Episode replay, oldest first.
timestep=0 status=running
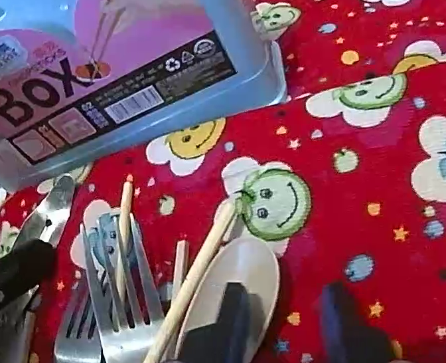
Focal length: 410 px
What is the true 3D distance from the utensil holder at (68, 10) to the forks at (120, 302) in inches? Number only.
4.4
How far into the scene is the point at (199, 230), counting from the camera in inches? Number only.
6.1
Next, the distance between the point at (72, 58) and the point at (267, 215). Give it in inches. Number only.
4.0
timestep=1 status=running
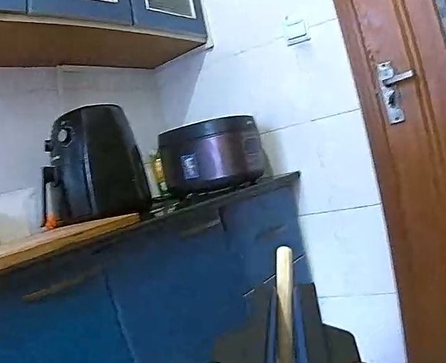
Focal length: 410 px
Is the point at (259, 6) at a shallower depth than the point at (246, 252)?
No
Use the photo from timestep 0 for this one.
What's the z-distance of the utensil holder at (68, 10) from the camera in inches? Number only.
5.5
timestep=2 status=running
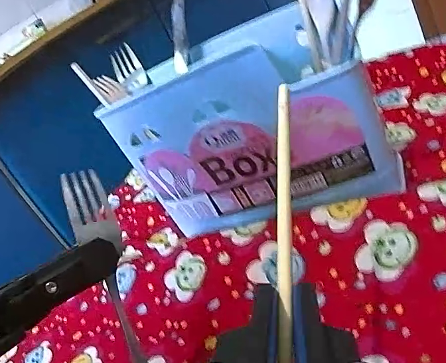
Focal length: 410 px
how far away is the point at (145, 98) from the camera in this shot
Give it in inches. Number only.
10.6
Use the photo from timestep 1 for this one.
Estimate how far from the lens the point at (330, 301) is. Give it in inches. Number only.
52.6
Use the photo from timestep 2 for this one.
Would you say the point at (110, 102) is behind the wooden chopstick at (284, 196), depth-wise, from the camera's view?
Yes
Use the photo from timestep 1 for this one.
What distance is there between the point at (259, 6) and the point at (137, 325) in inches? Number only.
42.7
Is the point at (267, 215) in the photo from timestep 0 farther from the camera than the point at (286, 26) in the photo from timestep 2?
No
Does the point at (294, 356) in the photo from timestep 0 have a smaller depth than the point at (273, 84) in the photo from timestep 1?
Yes
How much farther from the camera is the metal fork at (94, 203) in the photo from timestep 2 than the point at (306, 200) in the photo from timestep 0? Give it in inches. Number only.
2.8
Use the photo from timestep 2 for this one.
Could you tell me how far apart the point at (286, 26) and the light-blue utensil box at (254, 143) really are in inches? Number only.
3.5
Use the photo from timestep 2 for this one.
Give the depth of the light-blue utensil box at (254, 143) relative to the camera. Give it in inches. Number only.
10.3
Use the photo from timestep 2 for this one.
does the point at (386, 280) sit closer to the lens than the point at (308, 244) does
Yes
